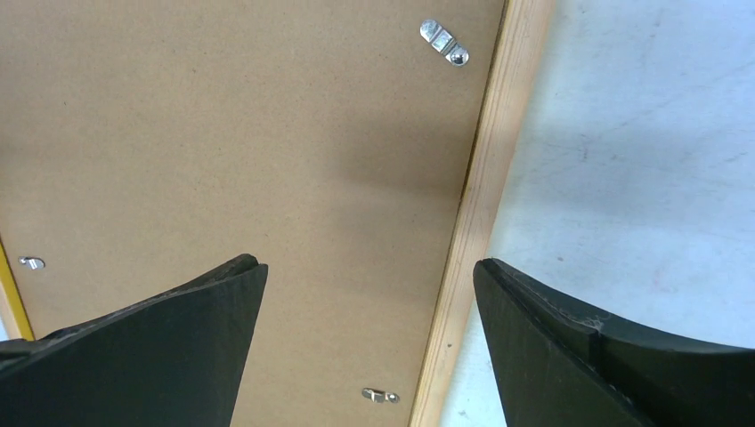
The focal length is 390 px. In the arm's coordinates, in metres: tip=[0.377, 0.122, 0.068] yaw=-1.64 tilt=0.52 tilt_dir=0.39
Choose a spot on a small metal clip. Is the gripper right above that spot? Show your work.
Small metal clip: pixel (434, 33)
Spot straight below the gripper: (395, 206)
Gap right in the image: about 0.015 m
Gap up in the image: about 0.081 m
Image right, in the arm's axes = (cos(yaw), sin(yaw)) = (cos(-1.64), sin(-1.64)) = (-0.069, -0.998)
Image up, in the arm's axes = (-sin(yaw), cos(yaw)) = (0.998, -0.069)
Move = gap right * image right + gap up * image up = 0.015 * (-0.069, -0.998) + 0.081 * (0.998, -0.069) = (0.080, -0.021) m
Target = tip + move = (0.377, 0.122) + (0.080, -0.021) = (0.457, 0.101) m
Length of the move = sqrt(0.080^2 + (-0.021)^2) = 0.083 m
Lined up (within 0.02 m)? 0.083 >= 0.02, so no
